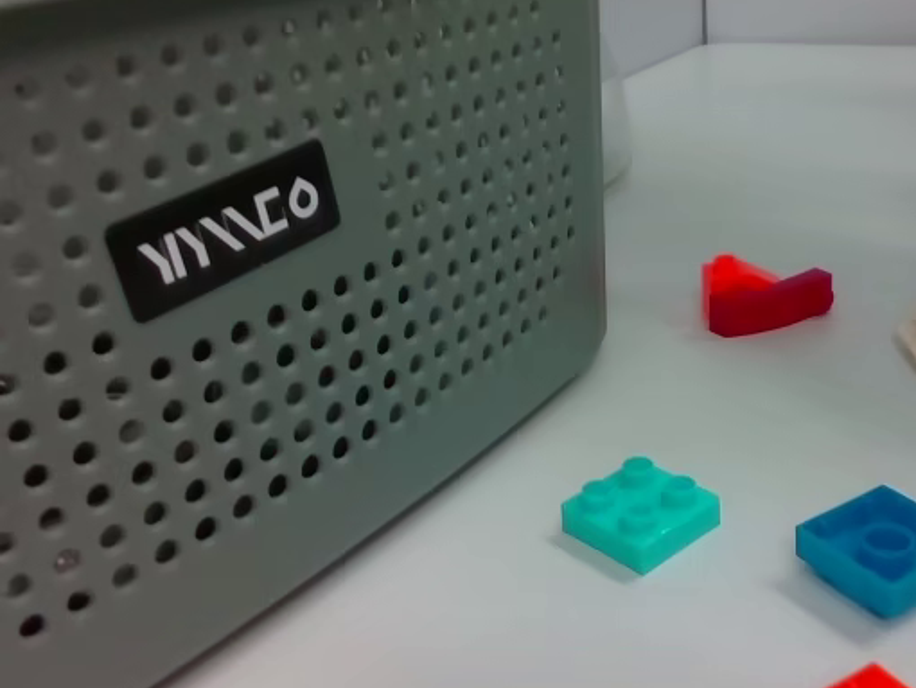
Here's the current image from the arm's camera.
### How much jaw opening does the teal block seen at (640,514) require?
It measures about 33 millimeters.

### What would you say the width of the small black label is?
21 millimeters

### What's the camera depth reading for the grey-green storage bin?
Estimated at 252 millimeters.

